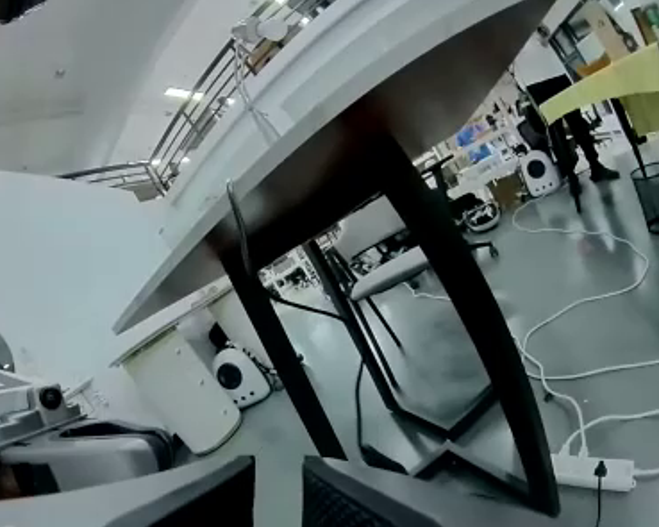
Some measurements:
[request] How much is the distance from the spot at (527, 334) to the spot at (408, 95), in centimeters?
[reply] 100.8 cm
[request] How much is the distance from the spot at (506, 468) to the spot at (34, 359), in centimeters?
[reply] 220.3 cm
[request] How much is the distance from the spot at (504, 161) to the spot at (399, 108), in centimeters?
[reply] 325.9 cm
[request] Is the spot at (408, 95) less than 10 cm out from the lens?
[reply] no
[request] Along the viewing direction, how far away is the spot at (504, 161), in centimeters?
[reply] 276.3 cm
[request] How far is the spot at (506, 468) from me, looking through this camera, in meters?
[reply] 0.474 m
